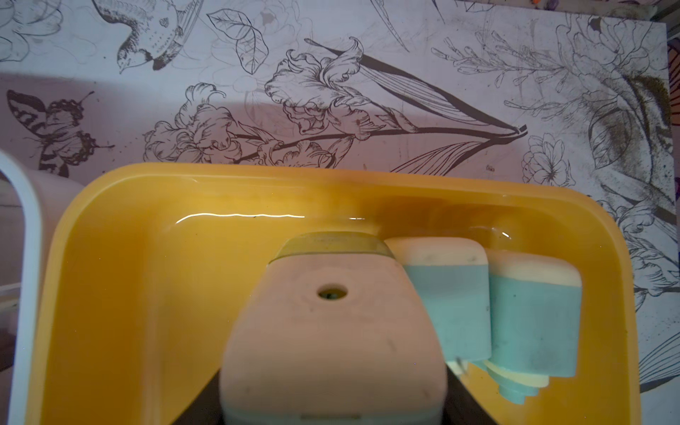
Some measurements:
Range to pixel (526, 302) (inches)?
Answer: 5 in
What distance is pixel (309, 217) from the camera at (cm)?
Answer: 21 cm
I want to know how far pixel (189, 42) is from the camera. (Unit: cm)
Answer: 22 cm
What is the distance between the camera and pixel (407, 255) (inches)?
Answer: 5 in
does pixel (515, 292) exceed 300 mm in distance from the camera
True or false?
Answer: False
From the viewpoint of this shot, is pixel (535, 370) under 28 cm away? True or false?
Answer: True
